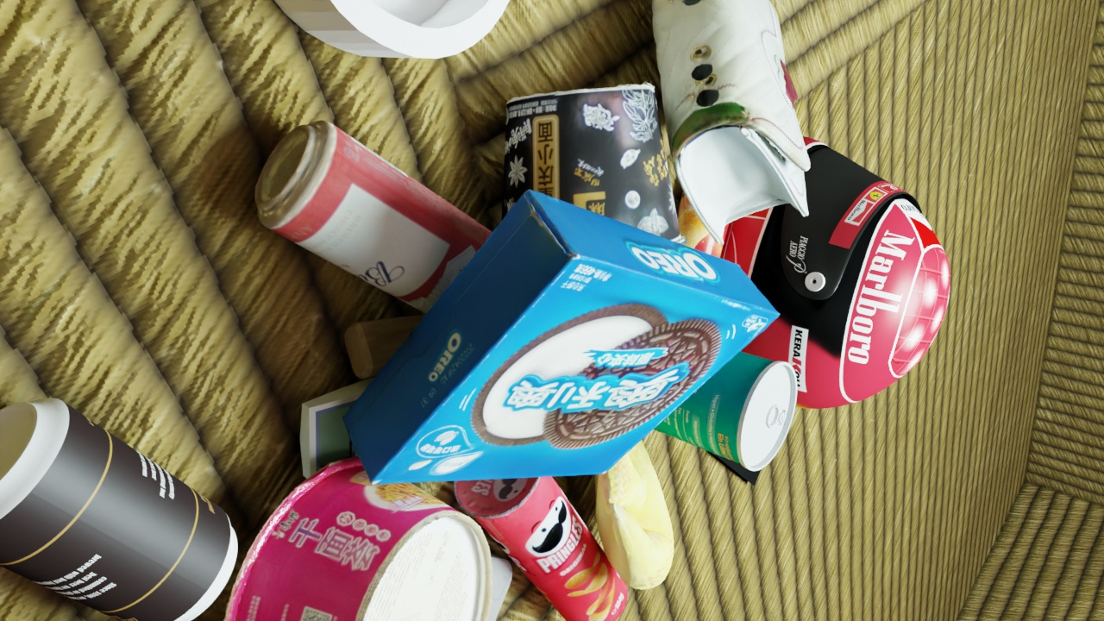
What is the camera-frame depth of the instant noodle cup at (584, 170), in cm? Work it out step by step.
Edges: (503, 169), (670, 169)
Real size across the view ≈ 11.9 cm
Apparent size = 670 - 503 = 167 px
Focal length ≈ 790 px
Depth = focal length × real size / apparent size = 790 × 11.9 / 167 = 56.3 cm
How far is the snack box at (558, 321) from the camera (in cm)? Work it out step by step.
Edges: (376, 483), (647, 232)
Real size across the view ≈ 24.2 cm
Apparent size = √((647 - 376)² + (483 - 232)²) = 369 px
Depth = focal length × real size / apparent size = 790 × 24.2 / 369 = 51.8 cm
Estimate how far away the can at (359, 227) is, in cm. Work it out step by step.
Edges: (269, 155), (453, 279)
Real size across the view ≈ 13.3 cm
Apparent size = √((453 - 269)² + (279 - 155)²) = 222 px
Depth = focal length × real size / apparent size = 790 × 13.3 / 222 = 47.3 cm
